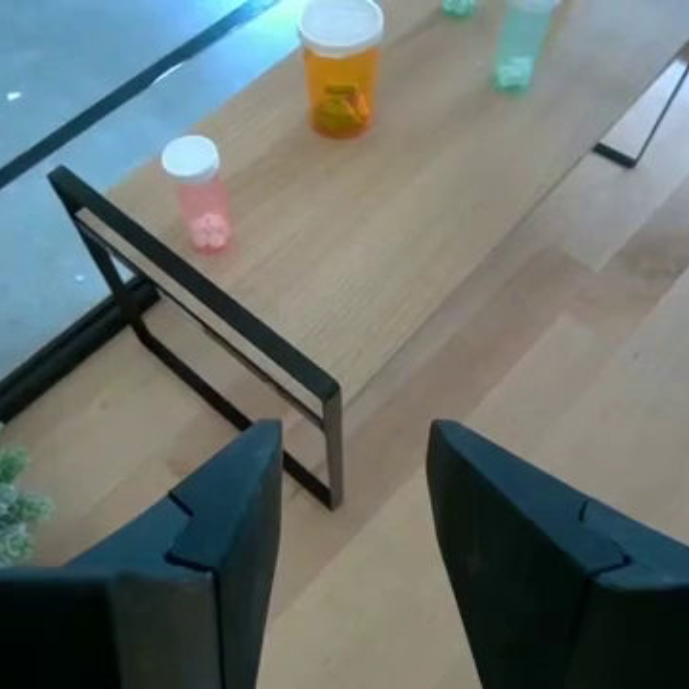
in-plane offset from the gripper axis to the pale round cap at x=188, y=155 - 60 mm to the left, then 42 mm up
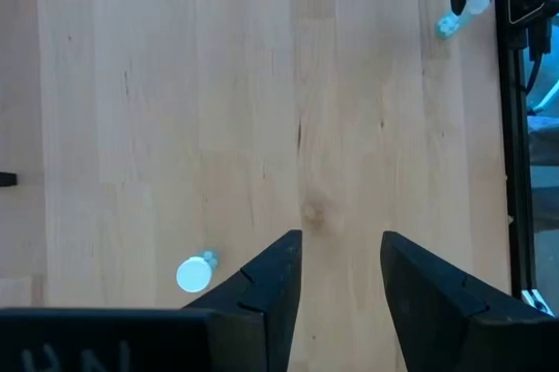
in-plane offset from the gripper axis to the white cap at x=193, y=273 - 105 mm to the left, then 99 mm down
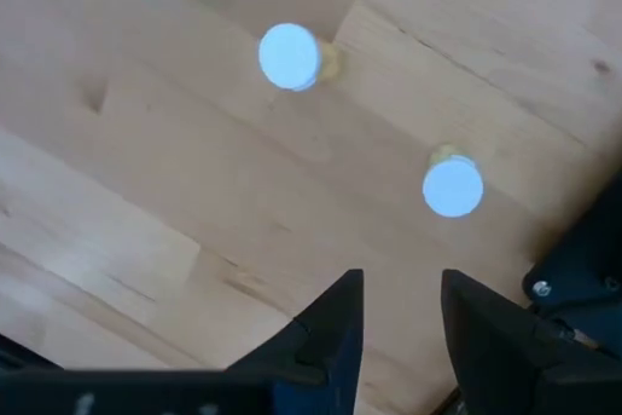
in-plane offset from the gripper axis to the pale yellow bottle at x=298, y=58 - 41 mm to the left, then 60 mm up
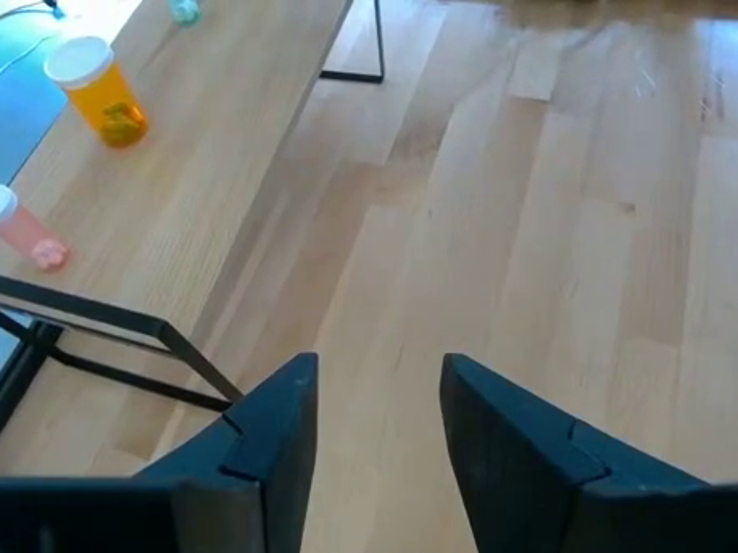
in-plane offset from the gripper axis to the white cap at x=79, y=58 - 177 mm to the left, then 85 mm up
